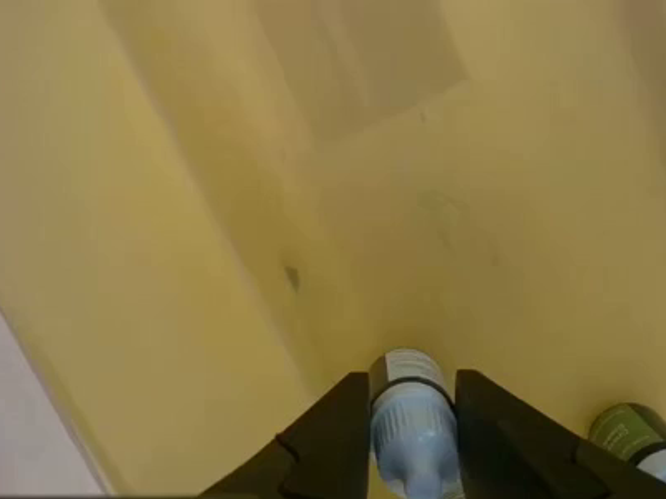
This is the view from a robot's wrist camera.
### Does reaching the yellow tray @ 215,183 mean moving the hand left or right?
It's left for the yellow tray @ 215,183.

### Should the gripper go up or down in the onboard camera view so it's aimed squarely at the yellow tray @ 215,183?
Shift up, then it points at the yellow tray @ 215,183.

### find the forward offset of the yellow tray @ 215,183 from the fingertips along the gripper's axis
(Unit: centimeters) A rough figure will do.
Estimated 4 cm.

